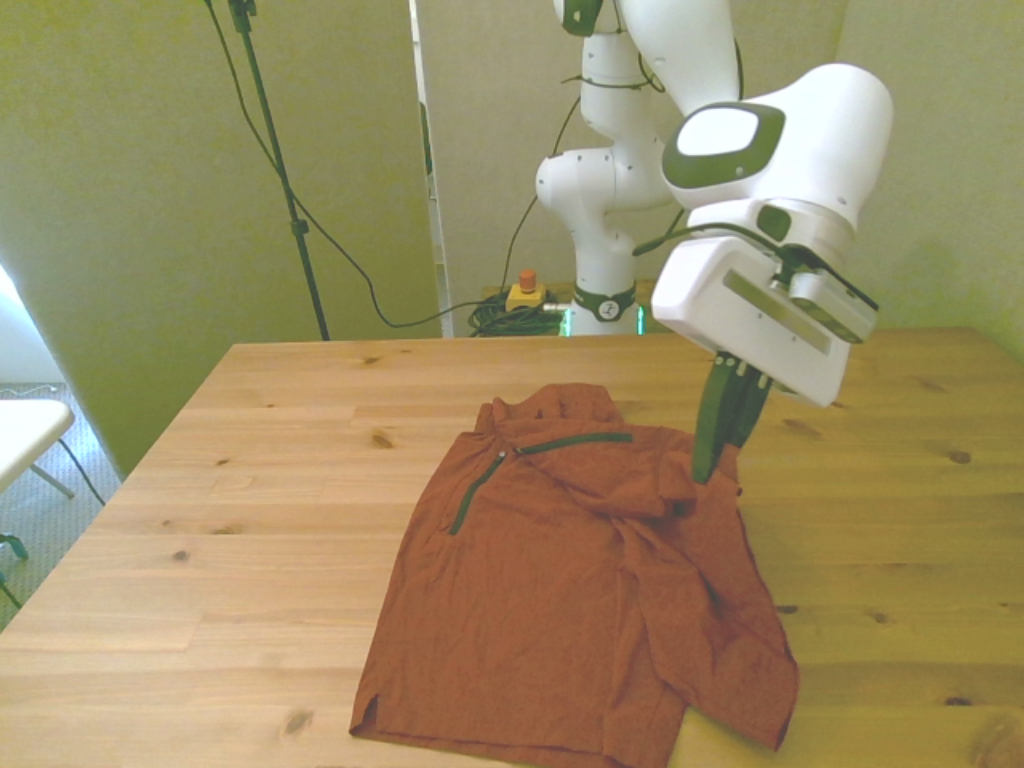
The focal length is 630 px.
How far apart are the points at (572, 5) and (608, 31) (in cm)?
6.6
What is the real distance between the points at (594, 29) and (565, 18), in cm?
4.1
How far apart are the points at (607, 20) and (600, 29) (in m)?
0.021
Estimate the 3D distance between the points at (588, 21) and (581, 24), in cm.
1.0
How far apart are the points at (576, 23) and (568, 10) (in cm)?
2.0
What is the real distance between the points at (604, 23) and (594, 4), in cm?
3.1
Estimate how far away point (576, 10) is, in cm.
78.5
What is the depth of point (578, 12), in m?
0.785
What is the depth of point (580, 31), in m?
0.819
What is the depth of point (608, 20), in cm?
79.5
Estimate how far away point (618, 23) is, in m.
0.800
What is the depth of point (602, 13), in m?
0.787
